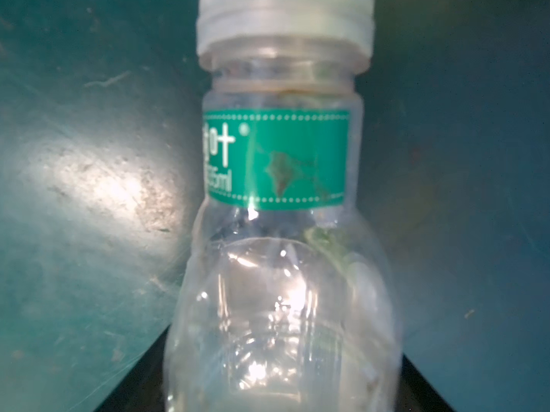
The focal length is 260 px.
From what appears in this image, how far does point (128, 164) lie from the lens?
8.9 cm

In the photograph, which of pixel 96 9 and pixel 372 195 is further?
pixel 372 195

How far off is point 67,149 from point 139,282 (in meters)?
0.056

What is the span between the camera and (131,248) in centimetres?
10.2

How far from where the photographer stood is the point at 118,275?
10.6 cm

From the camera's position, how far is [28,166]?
86 mm

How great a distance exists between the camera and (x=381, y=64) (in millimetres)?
85

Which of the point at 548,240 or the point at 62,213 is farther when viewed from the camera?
the point at 548,240

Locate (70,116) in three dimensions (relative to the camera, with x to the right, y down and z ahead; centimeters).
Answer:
(-6.8, -2.8, 8.1)

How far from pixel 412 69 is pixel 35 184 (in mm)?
138

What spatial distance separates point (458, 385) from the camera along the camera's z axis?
0.514 ft

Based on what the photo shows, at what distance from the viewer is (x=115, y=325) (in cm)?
11.6

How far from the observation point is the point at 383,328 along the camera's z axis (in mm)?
129

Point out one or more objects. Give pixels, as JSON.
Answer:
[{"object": "white cap", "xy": [285, 12]}, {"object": "bottle", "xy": [281, 255]}]

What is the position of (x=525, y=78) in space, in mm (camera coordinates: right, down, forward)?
(88, -42, 92)

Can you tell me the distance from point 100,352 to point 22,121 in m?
0.099

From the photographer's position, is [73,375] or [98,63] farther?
[73,375]
